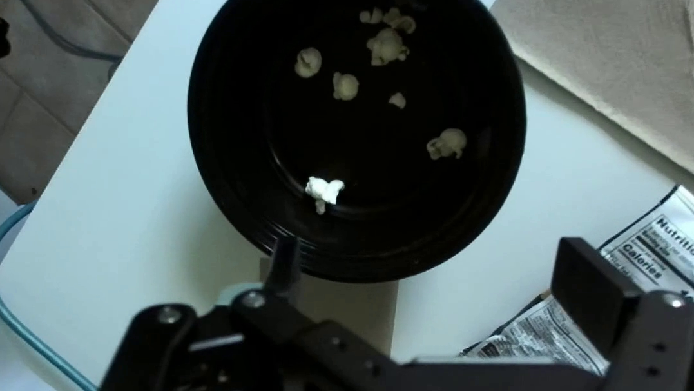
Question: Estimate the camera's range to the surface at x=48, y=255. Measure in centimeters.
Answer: 39.7

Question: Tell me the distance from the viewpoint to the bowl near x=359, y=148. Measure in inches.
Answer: 12.1

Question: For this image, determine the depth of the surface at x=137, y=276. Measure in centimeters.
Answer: 38.6

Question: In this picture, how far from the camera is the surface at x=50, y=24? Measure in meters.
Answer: 1.204

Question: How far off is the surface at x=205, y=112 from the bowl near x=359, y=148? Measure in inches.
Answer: 3.9

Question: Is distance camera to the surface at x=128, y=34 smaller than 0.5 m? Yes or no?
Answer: No

